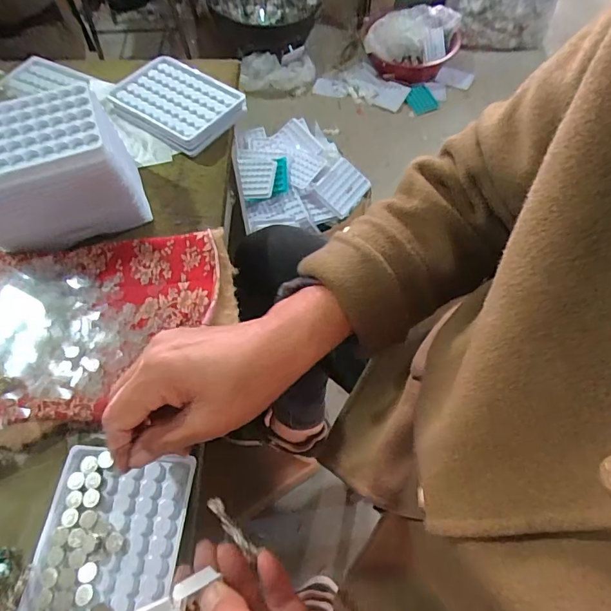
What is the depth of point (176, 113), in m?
0.48
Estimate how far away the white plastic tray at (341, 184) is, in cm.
96.5
